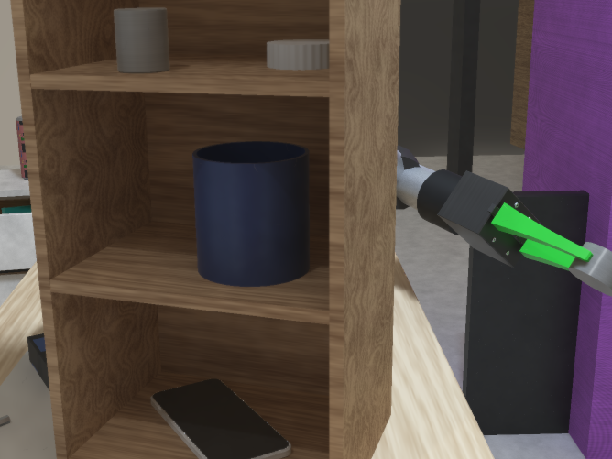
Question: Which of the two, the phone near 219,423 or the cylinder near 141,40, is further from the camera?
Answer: phone

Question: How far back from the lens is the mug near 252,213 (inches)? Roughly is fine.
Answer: 25

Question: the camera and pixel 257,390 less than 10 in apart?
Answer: No.

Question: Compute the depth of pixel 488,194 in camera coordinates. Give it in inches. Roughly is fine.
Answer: 36

